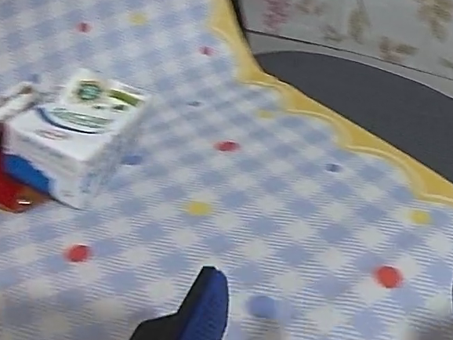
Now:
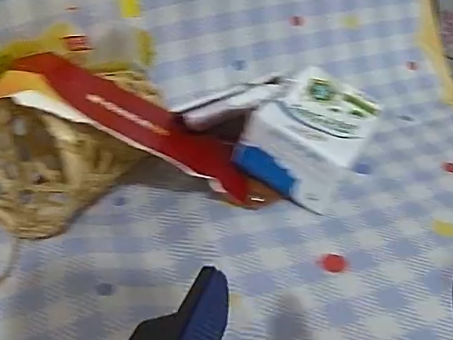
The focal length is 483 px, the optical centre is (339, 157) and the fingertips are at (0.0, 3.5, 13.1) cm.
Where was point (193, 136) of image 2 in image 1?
out of view
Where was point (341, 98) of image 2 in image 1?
[107, 95]
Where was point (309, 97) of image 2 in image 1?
[77, 99]
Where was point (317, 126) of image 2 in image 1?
[69, 126]
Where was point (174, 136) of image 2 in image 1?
out of view
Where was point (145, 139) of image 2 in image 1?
out of view
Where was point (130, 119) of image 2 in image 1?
out of view
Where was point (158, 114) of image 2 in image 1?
out of view
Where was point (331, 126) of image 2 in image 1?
[86, 123]
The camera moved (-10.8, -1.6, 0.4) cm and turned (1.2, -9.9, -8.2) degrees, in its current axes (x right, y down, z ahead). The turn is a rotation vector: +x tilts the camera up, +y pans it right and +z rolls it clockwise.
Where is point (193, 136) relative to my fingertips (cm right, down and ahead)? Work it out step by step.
In image 1: out of view, so can't triangulate
Depth ≈ 27.8 cm
Right of the camera ≈ -8.6 cm
Down from the camera ≈ -1.2 cm
From the fingertips = (right, down, depth) - fingertips = (-8.6, -1.2, 27.8) - (0.0, 3.5, 13.1) = (-8.6, -4.7, 14.7) cm
Between the fingers? no
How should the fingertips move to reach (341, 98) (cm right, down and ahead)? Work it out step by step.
In image 1: (107, 95)
Lens distortion: too large to triangulate
Depth ≈ 35.2 cm
Right of the camera = (x - centre x) × depth / focal length = (341 - 339) × 35.2 / 483 = 0.1 cm
Down from the camera = (y - centre y) × depth / focal length = (98 - 157) × 35.2 / 483 = -4.3 cm
From the fingertips = (right, down, depth) - fingertips = (0.1, -4.3, 35.2) - (0.0, 3.5, 13.1) = (0.1, -7.8, 22.1) cm
Between the fingers? no
